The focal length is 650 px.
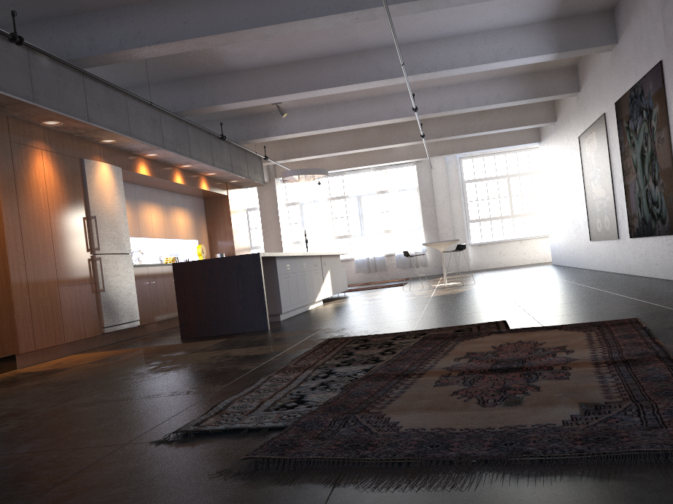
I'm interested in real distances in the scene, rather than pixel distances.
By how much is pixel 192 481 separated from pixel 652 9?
26.2 feet

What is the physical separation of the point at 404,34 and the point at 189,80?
3.55 metres

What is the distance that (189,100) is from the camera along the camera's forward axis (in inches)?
418

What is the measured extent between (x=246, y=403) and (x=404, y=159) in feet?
51.9

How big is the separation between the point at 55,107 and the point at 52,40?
3.78 ft

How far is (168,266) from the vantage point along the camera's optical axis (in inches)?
417

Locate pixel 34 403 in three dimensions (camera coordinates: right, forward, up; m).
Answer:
(-2.04, 4.45, -1.03)

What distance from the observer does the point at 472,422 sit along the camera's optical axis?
8.04ft

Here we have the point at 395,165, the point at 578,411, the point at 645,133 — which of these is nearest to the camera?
the point at 578,411

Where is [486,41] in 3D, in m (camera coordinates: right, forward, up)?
(2.27, 9.76, 3.19)

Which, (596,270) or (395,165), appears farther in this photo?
(395,165)

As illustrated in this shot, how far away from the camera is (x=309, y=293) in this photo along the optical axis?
10.9 m

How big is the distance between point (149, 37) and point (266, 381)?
520 cm

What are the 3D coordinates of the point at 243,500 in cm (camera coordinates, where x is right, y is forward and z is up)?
(-29, 200, -77)

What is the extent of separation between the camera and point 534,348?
3999 millimetres

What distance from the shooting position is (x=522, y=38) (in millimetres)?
9667

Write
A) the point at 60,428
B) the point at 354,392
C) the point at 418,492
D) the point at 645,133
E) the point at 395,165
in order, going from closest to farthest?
1. the point at 418,492
2. the point at 354,392
3. the point at 60,428
4. the point at 645,133
5. the point at 395,165

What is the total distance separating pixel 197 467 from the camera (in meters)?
2.43

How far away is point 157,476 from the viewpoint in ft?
7.81

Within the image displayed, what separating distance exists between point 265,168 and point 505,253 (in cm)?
825

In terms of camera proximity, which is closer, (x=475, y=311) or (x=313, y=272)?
(x=475, y=311)

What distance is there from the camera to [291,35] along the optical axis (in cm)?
915

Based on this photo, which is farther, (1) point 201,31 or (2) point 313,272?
(2) point 313,272
